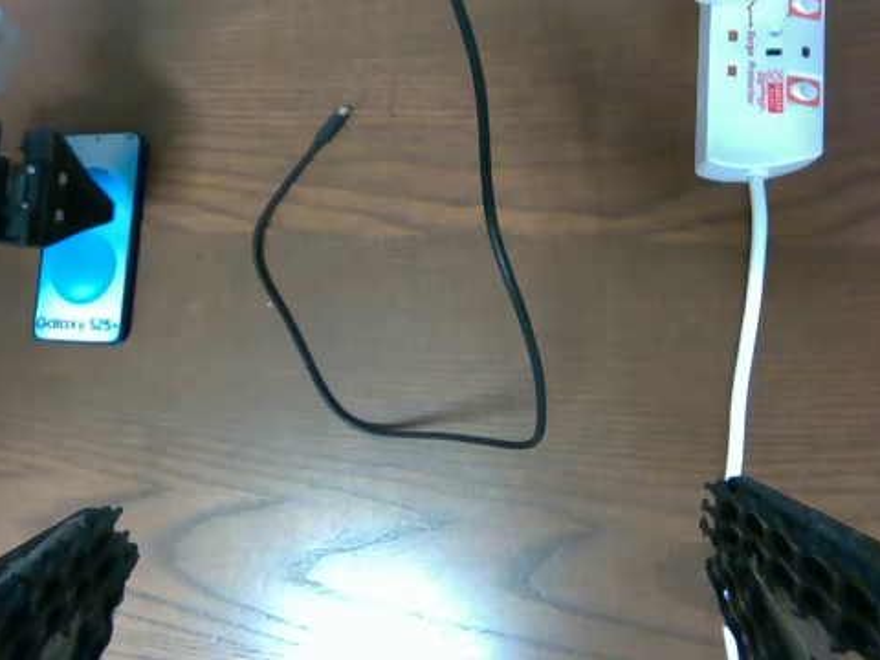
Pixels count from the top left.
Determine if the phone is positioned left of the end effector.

yep

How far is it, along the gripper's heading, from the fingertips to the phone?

13.0 inches

